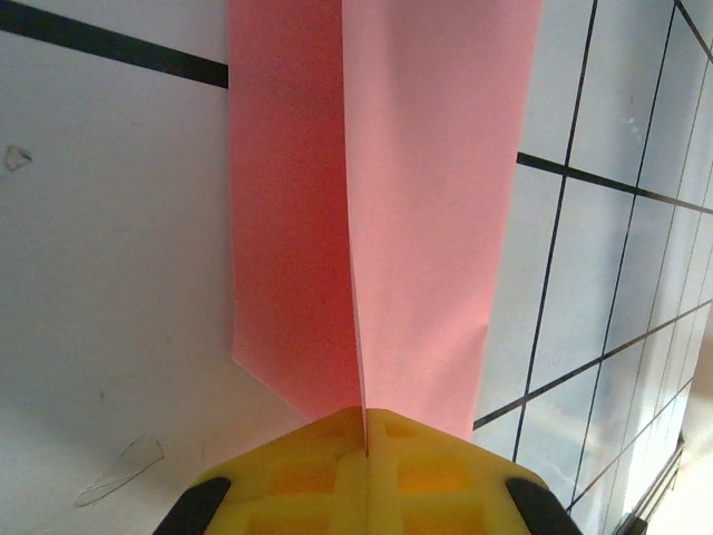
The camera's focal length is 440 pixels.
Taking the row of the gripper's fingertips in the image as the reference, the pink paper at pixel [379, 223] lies above it.
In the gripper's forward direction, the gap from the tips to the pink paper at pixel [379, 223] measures 3 centimetres.
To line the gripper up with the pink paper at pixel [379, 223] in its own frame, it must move 3 centimetres up.
